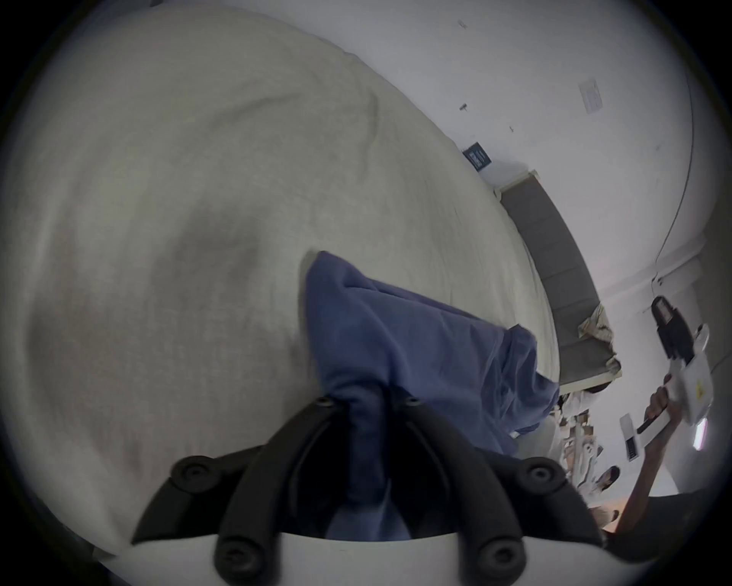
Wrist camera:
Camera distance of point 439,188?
Roughly 0.314m.
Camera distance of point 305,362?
Roughly 0.095m.
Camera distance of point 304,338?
Roughly 0.099m.
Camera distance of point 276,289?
Roughly 0.097m.
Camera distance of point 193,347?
Roughly 0.065m.
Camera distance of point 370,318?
Roughly 0.111m.
